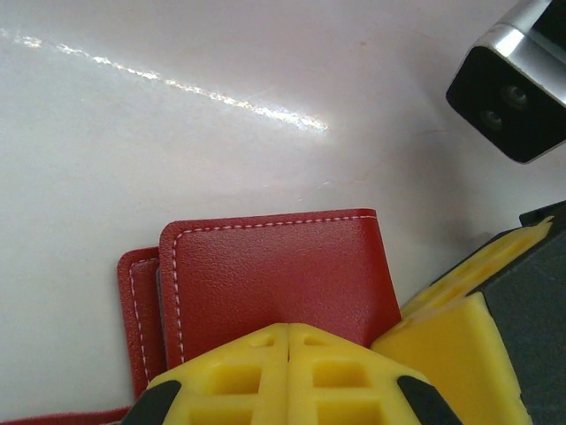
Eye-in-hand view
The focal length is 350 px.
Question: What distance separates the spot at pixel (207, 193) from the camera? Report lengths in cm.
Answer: 10.1 centimeters

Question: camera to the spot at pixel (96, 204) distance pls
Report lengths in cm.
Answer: 8.9 centimeters

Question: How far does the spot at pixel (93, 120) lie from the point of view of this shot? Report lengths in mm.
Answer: 91 millimeters

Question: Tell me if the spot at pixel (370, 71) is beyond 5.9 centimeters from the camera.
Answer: yes

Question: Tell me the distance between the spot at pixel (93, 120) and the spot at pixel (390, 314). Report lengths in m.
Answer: 0.099 meters

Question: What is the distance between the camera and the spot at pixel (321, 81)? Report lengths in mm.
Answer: 124 millimeters

